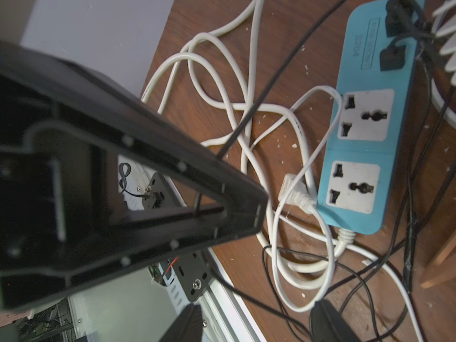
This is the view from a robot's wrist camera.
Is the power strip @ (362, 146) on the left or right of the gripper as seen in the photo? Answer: Right.
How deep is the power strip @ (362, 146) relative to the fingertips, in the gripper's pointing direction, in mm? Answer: 94 mm.
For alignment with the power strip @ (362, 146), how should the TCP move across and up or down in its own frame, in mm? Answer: Right by 81 mm and up by 45 mm.
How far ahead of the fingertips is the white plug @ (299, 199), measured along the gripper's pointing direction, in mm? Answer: 99 mm.
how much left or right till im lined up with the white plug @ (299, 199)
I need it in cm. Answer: Right by 4.1 cm.
